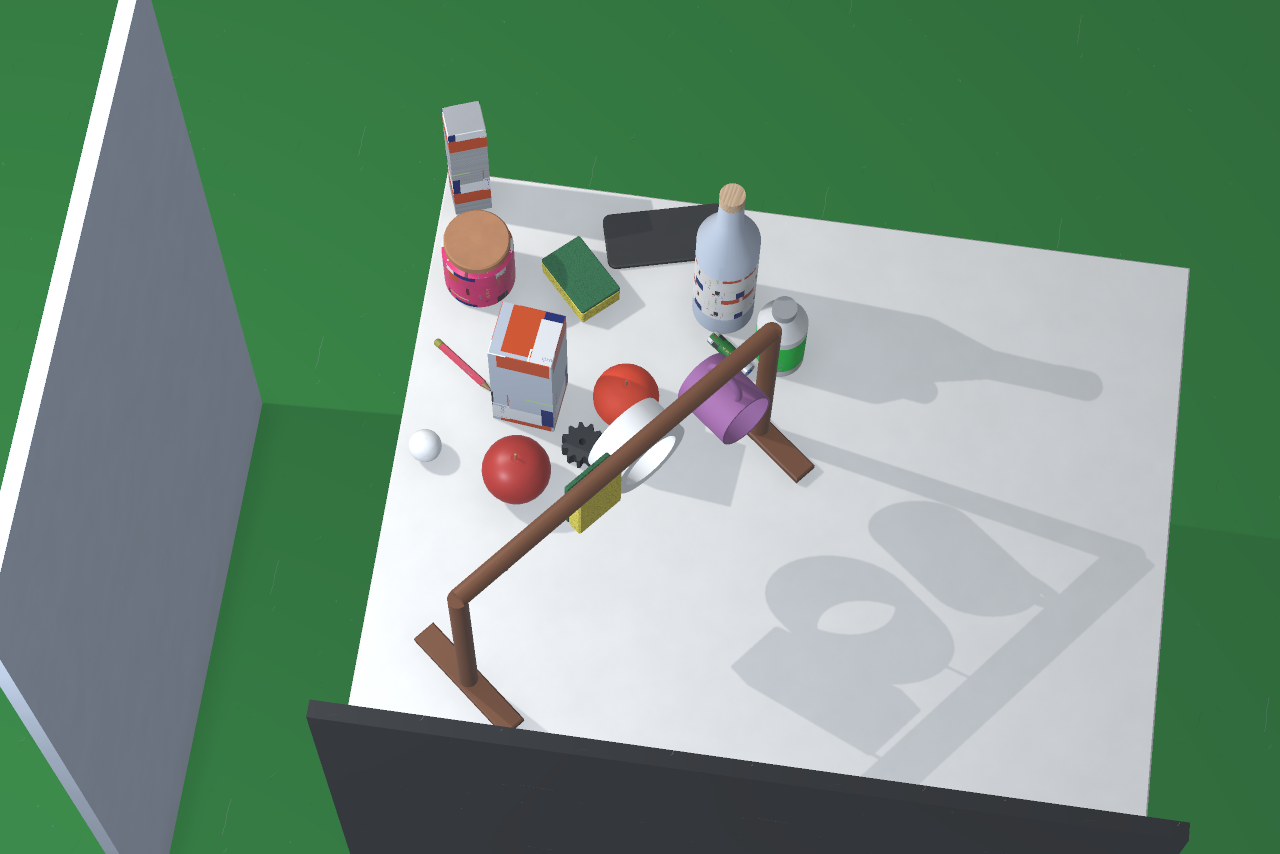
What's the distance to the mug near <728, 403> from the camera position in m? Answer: 3.33 m
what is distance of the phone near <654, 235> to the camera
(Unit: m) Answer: 3.67 m
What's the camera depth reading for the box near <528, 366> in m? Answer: 3.41 m
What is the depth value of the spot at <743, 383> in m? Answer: 3.34 m
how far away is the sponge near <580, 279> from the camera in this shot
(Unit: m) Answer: 3.62 m
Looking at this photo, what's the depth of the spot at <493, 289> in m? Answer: 3.60 m
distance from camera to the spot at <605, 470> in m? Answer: 3.23 m
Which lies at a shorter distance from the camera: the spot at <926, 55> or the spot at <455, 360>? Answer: The spot at <455, 360>
